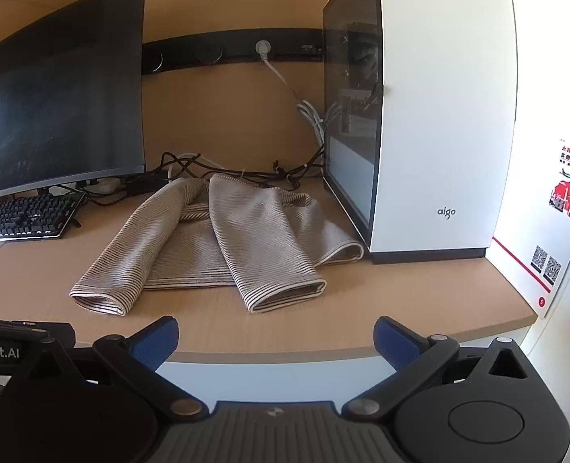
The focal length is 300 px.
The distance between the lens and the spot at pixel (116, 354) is 74 mm.
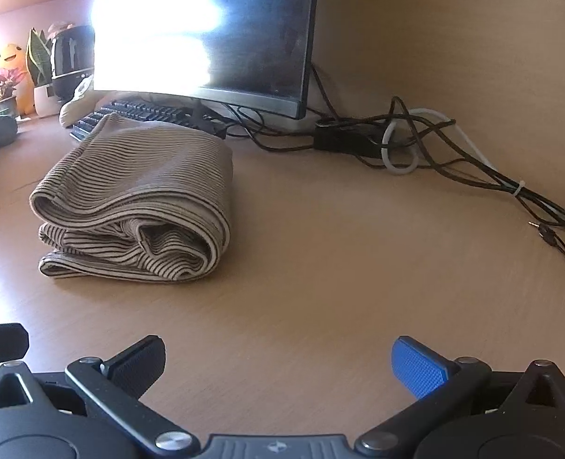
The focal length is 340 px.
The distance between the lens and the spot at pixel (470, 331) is 225 mm.
